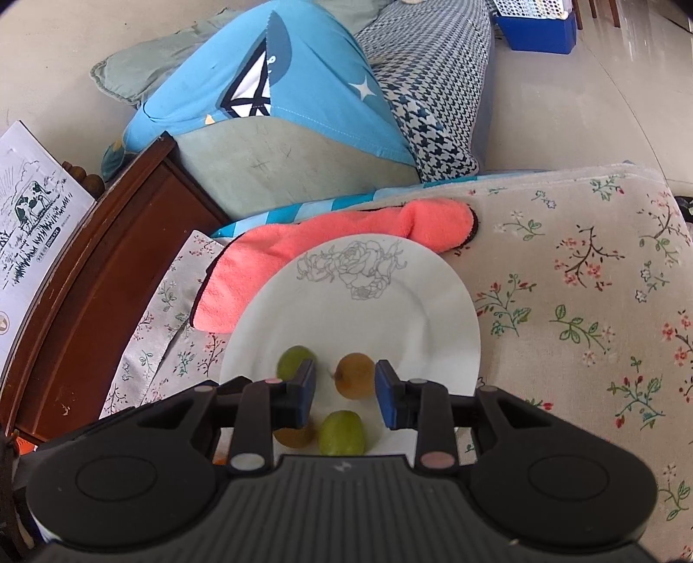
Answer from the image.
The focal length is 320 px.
Can you tell if the point at (233,151) is more than 20 cm away from the camera? (yes/no)

Yes

Please tell me the depth of the point at (234,282) as seen from the camera. Answer in cm.

~31.8 cm

Which is at a greater distance from the camera, the point at (337,441) or the point at (126,143)?

The point at (126,143)

